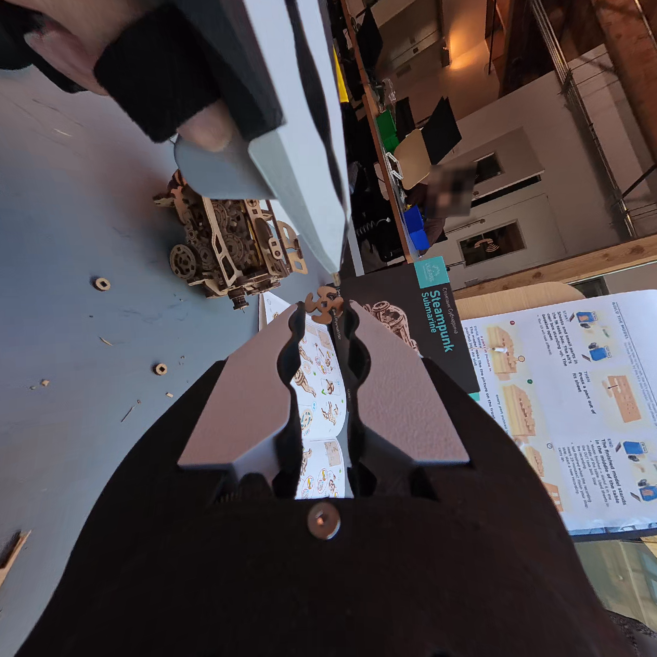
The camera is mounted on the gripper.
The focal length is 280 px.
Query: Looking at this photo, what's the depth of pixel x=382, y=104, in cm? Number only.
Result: 229.5
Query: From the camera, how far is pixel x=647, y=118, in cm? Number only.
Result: 298.9
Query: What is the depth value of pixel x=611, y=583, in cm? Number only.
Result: 315.8
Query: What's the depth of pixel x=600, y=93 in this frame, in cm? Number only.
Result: 362.8
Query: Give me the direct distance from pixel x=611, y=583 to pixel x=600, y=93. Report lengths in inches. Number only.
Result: 238.1
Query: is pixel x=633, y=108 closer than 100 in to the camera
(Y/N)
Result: N
